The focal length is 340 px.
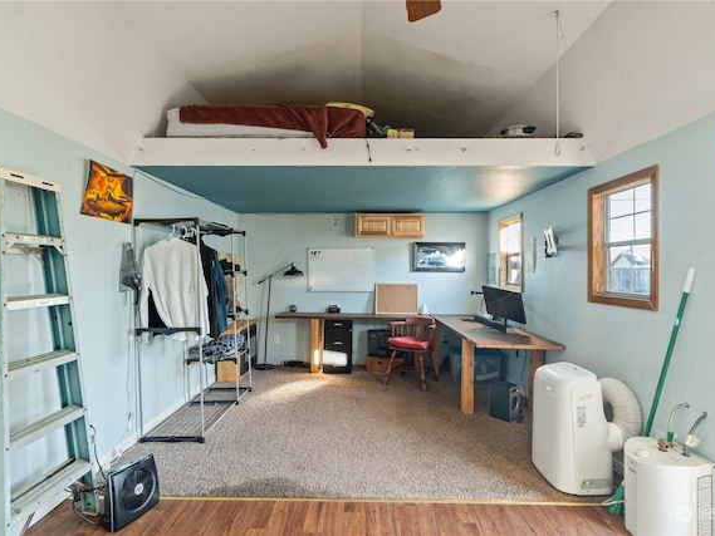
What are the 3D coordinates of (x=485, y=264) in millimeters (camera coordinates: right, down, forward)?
(1791, -51, 4727)

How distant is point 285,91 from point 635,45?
8.43 feet

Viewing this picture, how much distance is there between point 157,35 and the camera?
7.46 feet

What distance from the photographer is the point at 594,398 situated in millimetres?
2010

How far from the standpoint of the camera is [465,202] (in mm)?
4001

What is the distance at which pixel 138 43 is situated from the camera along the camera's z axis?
2.22m

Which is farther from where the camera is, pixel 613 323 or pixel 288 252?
pixel 288 252

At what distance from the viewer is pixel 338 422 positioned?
300cm

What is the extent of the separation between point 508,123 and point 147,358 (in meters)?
3.87

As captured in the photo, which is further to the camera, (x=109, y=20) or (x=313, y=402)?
(x=313, y=402)

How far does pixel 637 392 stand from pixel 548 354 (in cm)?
100

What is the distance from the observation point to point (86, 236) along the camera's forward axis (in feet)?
7.24

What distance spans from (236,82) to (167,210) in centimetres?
126

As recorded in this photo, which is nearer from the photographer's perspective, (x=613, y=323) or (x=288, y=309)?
(x=613, y=323)

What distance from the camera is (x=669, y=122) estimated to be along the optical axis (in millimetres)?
1816

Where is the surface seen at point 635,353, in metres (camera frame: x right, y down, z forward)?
(1.74, 0.54, 2.10)

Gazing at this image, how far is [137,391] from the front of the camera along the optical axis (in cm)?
272

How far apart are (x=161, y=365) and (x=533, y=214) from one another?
3829mm

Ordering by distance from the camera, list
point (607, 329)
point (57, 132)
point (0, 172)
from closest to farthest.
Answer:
point (0, 172)
point (57, 132)
point (607, 329)

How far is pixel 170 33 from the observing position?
227 cm

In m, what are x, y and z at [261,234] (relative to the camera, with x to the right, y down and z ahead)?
(-1.36, -0.48, 4.91)

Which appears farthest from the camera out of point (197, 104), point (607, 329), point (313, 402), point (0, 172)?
point (313, 402)

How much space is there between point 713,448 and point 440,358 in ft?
10.3
